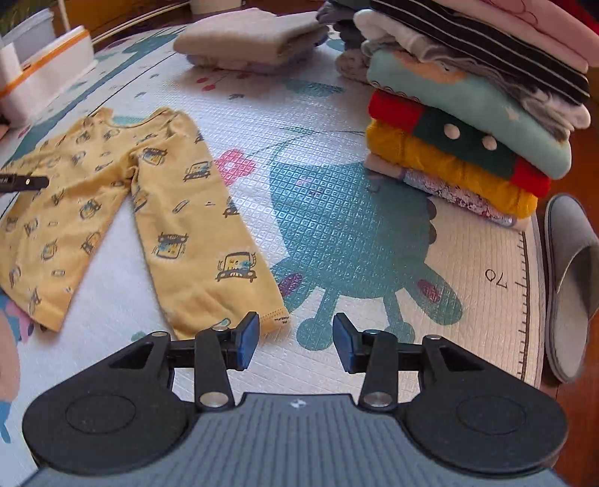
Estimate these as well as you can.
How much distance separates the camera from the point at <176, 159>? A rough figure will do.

30 centimetres

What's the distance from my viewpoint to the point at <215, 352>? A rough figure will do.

8 centimetres

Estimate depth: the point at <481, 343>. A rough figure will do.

19 centimetres

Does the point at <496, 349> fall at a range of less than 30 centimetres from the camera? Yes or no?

Yes

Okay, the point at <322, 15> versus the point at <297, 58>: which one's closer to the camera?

The point at <322, 15>

